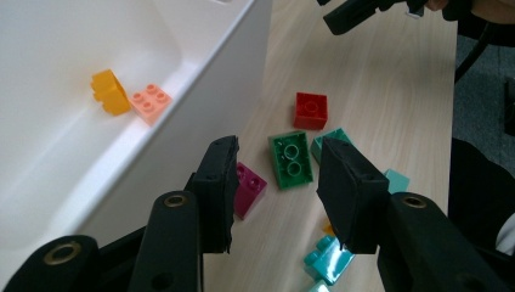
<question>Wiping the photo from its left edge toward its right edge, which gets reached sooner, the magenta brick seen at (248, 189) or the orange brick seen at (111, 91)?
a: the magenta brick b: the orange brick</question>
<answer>b</answer>
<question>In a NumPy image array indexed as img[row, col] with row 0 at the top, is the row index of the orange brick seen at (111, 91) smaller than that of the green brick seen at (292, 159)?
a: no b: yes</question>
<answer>b</answer>
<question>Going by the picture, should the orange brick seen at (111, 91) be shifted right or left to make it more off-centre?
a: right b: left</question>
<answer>b</answer>
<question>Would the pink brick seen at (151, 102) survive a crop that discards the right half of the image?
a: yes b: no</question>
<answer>a</answer>
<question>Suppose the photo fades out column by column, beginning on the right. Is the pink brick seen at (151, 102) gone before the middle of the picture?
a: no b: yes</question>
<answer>a</answer>
